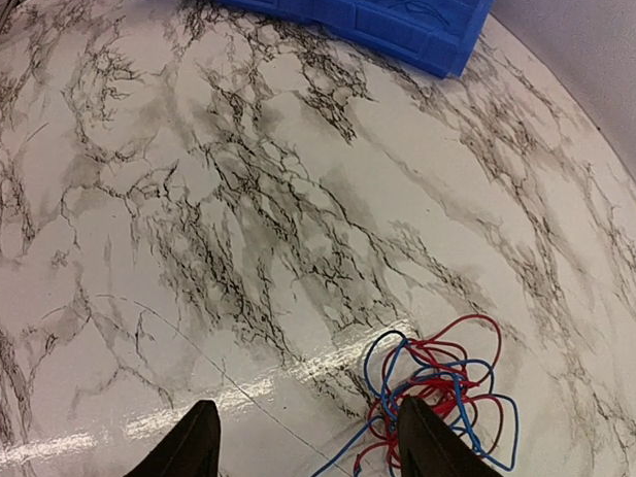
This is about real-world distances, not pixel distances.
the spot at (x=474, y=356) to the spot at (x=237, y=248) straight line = 17.0 cm
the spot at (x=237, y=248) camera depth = 22.5 cm
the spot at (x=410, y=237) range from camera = 23.9 cm
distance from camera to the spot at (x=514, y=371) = 20.5 cm
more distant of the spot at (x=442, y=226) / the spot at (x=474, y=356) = The spot at (x=442, y=226)
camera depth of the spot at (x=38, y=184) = 23.1 cm
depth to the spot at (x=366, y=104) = 28.8 cm
